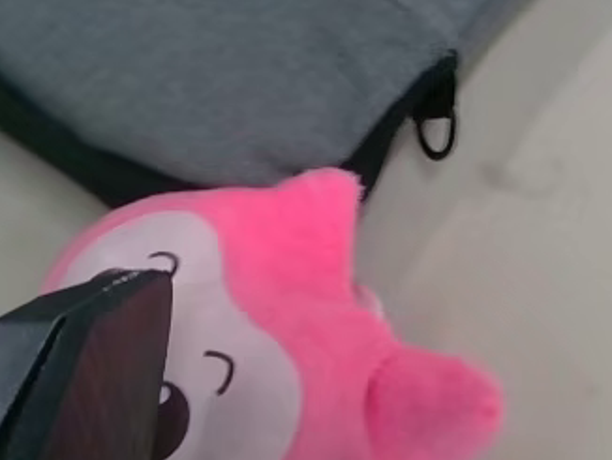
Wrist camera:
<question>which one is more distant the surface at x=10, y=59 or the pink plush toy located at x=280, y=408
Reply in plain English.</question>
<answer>The surface at x=10, y=59, it's more distant.</answer>
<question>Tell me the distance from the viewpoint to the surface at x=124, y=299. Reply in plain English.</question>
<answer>Estimated at 8.9 cm.</answer>
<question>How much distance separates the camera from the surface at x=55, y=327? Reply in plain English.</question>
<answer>Its depth is about 7.3 cm.</answer>
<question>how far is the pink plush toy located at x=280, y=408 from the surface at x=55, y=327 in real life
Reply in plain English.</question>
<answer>4.7 cm or so.</answer>
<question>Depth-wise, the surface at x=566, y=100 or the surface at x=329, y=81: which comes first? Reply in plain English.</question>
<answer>The nearer one is the surface at x=329, y=81.</answer>
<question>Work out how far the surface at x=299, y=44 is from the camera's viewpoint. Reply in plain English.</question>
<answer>About 17.6 cm.</answer>
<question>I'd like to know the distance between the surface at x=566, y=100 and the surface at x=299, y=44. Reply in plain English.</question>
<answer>My estimate is 8.3 cm.</answer>
